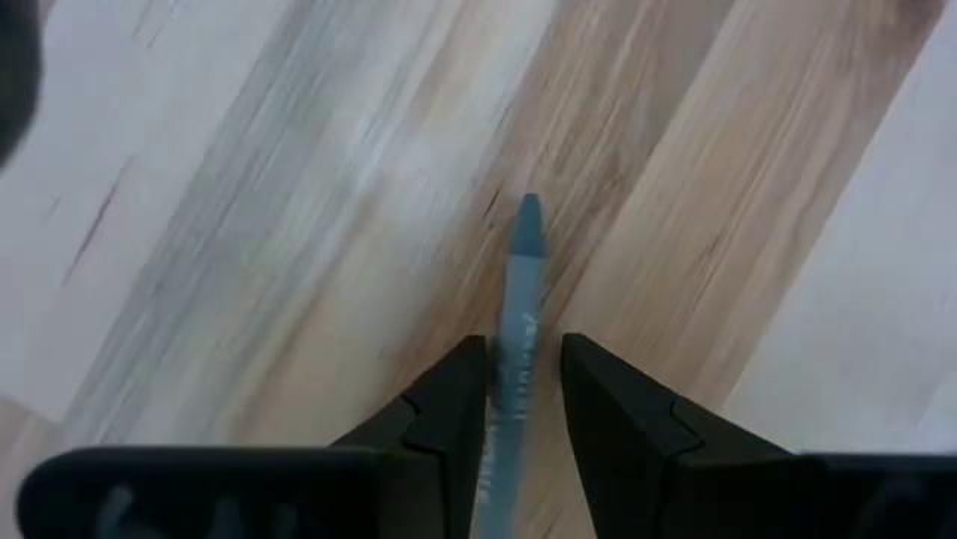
Cam-frame gripper up/down to face the grey-blue pen at (527, 253) = up
